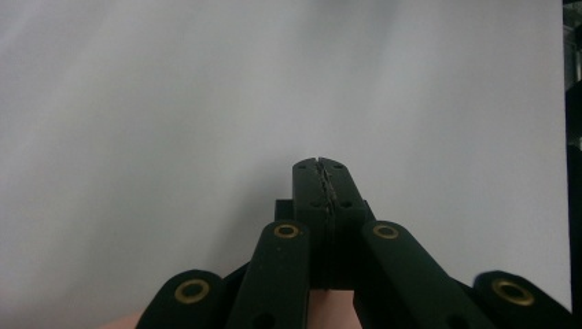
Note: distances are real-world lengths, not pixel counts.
distance from pixel [52, 255] to pixel [409, 26] = 7.4 in
est. distance pixel [196, 84] to pixel [423, 173] = 4.2 in
distance camera to pixel [196, 84] = 5.1 in
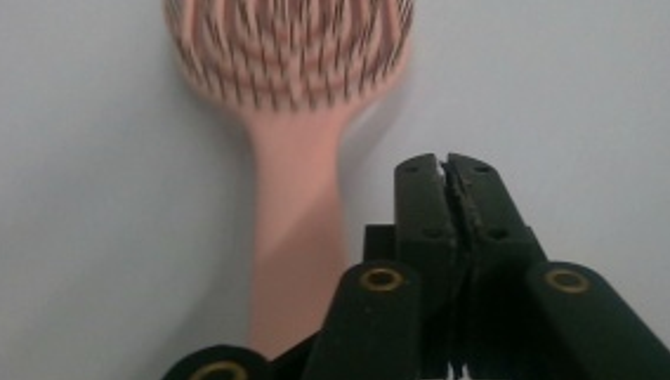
distance from pixel [64, 76] to pixel [263, 20] = 2.4 in
est. distance pixel [607, 12] to pixel [97, 60] = 6.8 in
distance camera to pixel [97, 60] = 6.4 in
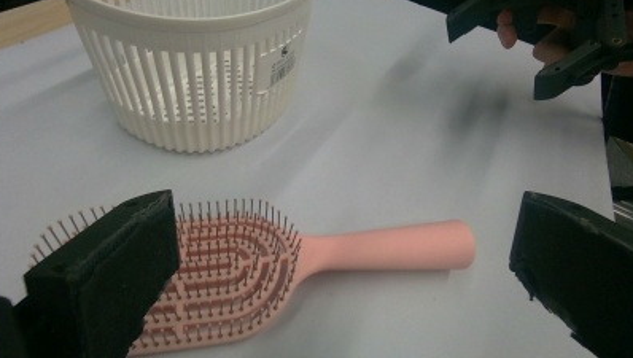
distance from pixel [274, 58] to pixel [473, 81] = 10.2 in
est. distance pixel [379, 75] to pixel [86, 5] = 10.3 in
distance camera to pixel [86, 5] = 6.6 in
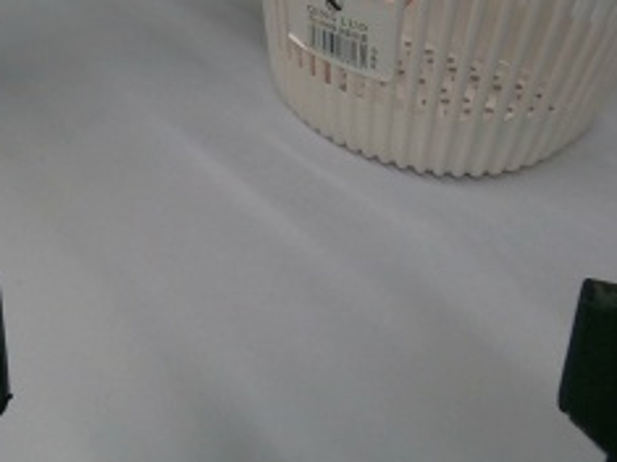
distance from pixel [374, 429] to pixel [87, 287] = 4.5 in
est. distance pixel [326, 203] to pixel [610, 185] = 4.3 in
distance camera to pixel [610, 185] = 9.5 in
